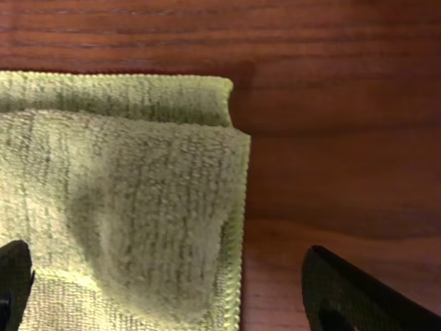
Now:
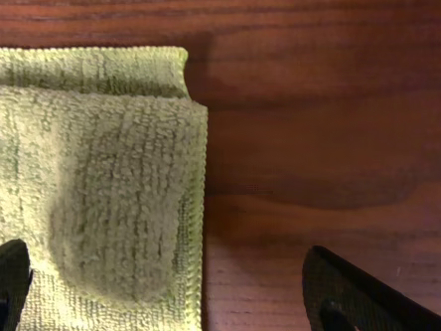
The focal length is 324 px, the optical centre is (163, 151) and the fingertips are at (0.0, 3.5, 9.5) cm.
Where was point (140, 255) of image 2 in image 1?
[184, 277]
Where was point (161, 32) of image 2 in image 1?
[204, 60]
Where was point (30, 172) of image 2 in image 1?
[79, 193]
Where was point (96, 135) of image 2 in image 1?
[145, 161]
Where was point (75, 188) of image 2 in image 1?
[124, 211]
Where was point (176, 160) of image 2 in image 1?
[221, 187]
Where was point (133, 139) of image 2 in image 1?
[181, 167]
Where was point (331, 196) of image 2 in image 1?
[371, 225]
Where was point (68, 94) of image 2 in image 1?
[117, 121]
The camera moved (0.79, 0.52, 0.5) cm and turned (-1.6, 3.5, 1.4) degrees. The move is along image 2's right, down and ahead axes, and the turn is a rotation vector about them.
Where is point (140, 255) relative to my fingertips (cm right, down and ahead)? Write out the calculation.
In image 1: (184, 277)
Lens distortion: small
With the camera's turn undone = (184, 277) rotated by (1.6, -3.5, -1.4) degrees = (167, 266)
Shift in x = 167 − 140 = 27 px
Pixels from centre = 167 − 163 = 4 px
Depth = (focal length × move right − pixels from centre × move ahead) ÷ shift = (324 × 0.79 − 4 × 0.5) ÷ 27 = (255.96 − 2) ÷ 27 = 253.96 ÷ 27 = 9.4 cm
Right of the camera = (x − centre x) × depth ÷ focal length = (140 − 163) × 9.4 ÷ 324 = -0.7 cm
Down from the camera = (y − centre y) × depth ÷ focal length = (255 − 151) × 9.4 ÷ 324 = 3.0 cm
Offset = (right, down, depth) − fingertips = (-0.7, 3.0, 9.4) − (0.0, 3.5, 9.5) = (-0.7, -0.5, -0.1) cm
Would the fingertips close on that exact spot? yes
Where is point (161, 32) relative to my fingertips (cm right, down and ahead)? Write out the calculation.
In image 1: (204, 60)
Lens distortion: small
With the camera's turn undone = (204, 60) rotated by (1.6, -3.5, -1.4) degrees = (182, 50)
Shift in x = 182 − 161 = 21 px
Pixels from centre = 182 − 163 = 19 px
Depth = (focal length × move right − pixels from centre × move ahead) ÷ shift = (324 × 0.79 − 19 × 0.5) ÷ 21 = (255.96 − 9.5) ÷ 21 = 246.46 ÷ 21 = 11.7 cm
Right of the camera = (x − centre x) × depth ÷ focal length = (161 − 163) × 11.7 ÷ 324 = -0.1 cm
Down from the camera = (y − centre y) × depth ÷ focal length = (32 − 151) × 11.7 ÷ 324 = -4.3 cm
Offset = (right, down, depth) − fingertips = (-0.1, -4.3, 11.7) − (0.0, 3.5, 9.5) = (-0.1, -7.8, 2.2) cm
Would the fingertips close on that exact spot? no
